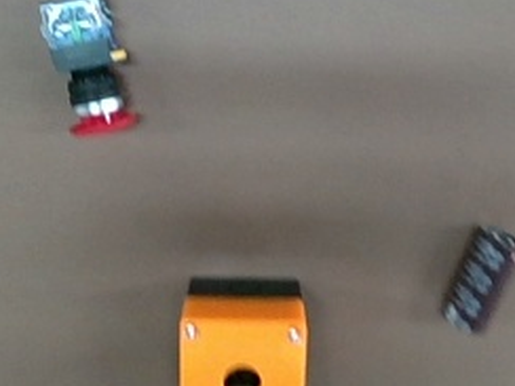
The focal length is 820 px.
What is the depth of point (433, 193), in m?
0.508
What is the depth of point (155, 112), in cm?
48.9
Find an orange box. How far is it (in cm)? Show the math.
Pixel: (245, 325)
Endpoints: (180, 361), (304, 361)
Size in the image = 304 - 180 = 124 px
Physical size ≈ 7.1 cm
Depth = focal length · physical size / size in the image = 820 · 7.1 / 124 = 47.0 cm
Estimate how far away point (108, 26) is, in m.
0.456
